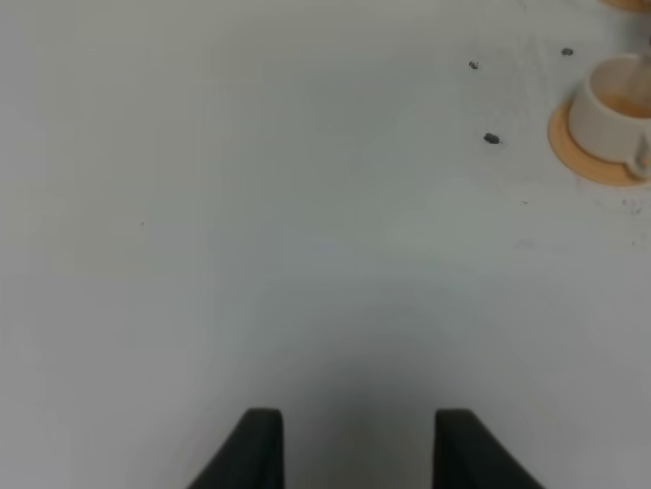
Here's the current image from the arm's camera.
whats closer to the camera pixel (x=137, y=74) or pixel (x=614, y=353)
pixel (x=614, y=353)
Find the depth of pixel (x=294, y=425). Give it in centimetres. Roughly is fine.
26
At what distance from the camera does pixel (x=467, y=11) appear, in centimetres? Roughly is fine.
40
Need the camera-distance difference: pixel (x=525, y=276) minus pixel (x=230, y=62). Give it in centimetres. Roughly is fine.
-8
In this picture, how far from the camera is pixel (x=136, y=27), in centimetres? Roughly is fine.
39
